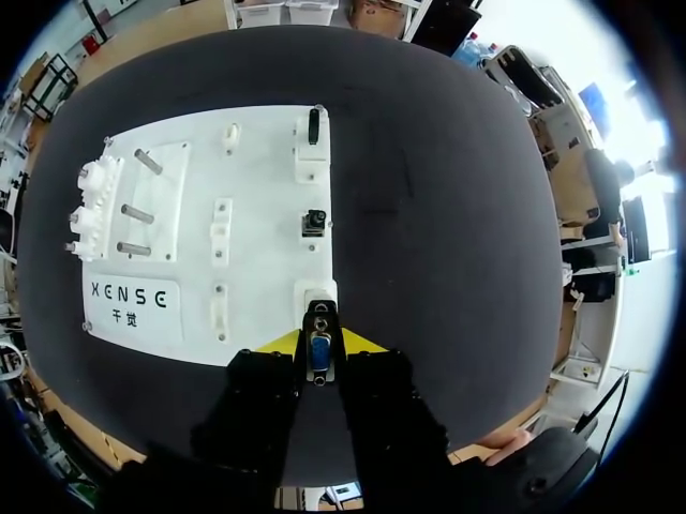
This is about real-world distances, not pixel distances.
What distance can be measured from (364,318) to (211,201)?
0.565 ft

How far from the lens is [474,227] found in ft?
0.744

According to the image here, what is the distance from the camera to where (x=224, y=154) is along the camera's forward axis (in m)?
0.183

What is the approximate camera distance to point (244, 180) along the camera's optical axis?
184mm

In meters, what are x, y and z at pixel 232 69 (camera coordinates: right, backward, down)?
(-0.127, -0.202, -0.235)

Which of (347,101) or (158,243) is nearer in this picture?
(158,243)

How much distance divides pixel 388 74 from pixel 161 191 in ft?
1.020

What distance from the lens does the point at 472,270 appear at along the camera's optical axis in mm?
221

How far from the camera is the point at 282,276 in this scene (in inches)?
7.14

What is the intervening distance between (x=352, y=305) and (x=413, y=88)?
0.291 m

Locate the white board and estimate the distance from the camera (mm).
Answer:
(257, 192), 185 mm

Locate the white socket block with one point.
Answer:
(317, 292)

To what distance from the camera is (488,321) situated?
0.219 m

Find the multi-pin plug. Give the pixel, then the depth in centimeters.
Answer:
(319,351), 10.0 centimeters

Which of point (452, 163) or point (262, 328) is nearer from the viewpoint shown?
point (262, 328)

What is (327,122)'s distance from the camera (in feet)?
0.594

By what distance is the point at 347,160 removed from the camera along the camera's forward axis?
0.210m

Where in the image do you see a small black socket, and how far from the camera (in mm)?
[313, 223], 164 mm

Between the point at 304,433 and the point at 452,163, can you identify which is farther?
the point at 452,163

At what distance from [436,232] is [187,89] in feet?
1.146

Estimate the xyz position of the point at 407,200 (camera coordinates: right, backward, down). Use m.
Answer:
(0.078, -0.215, -0.050)
